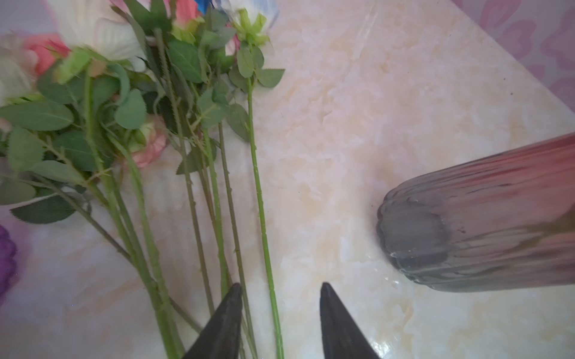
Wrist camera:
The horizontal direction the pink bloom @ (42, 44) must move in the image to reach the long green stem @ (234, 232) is right.
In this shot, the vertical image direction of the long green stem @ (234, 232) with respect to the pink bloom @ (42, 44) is down.
